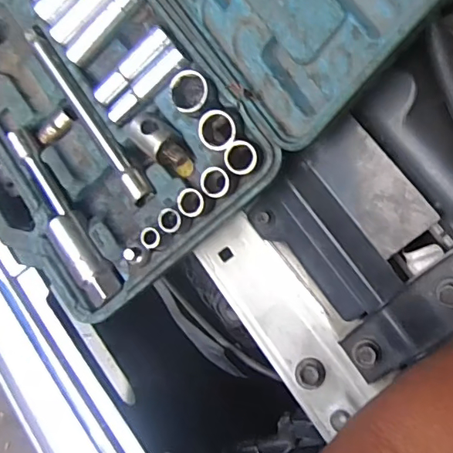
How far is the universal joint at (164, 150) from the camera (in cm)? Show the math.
Endpoints: (135, 118), (192, 174)
Actual size ≈ 5.0 cm
Size in pixels = √((192 − 135)² + (174 − 118)²) = 80 px
Focal length ≈ 490 px
Distance = focal length × actual size / size in pixels = 490 × 5.0 / 80 = 30.6 cm
